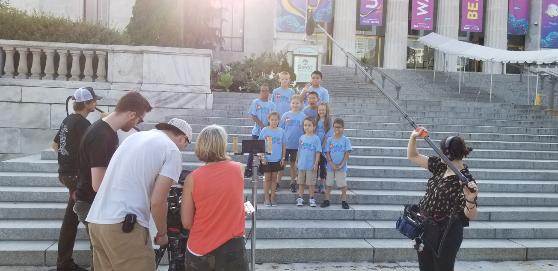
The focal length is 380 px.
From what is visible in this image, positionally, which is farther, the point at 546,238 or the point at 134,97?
the point at 546,238

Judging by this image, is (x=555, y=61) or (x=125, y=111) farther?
(x=555, y=61)

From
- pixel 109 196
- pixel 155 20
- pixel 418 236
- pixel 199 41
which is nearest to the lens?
pixel 109 196

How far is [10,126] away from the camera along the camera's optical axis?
867 centimetres

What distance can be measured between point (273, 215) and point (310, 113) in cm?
214

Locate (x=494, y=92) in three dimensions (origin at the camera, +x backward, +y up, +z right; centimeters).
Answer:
(-1935, 221, 1102)

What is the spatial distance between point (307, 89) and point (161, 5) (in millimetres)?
8258

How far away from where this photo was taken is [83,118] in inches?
168

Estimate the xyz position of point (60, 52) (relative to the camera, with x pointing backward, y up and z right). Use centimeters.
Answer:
(-887, 190, -496)

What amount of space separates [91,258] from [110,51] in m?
6.13

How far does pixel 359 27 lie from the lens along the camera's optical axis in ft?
91.9

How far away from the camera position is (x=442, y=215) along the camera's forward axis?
3298mm

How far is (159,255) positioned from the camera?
3263 millimetres

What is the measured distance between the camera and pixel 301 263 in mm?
5106

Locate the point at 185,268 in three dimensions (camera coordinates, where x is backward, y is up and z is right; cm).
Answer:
(-286, -98, -69)

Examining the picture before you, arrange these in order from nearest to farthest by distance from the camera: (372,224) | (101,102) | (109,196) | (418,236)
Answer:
(109,196)
(418,236)
(372,224)
(101,102)

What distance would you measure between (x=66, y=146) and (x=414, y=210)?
12.3 feet

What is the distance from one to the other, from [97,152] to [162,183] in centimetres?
77

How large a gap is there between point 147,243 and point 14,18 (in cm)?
923

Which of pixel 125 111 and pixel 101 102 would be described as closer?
pixel 125 111

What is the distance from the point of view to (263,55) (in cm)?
1445

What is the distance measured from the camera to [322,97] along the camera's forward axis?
7.58m

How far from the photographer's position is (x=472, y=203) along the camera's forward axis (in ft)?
10.2
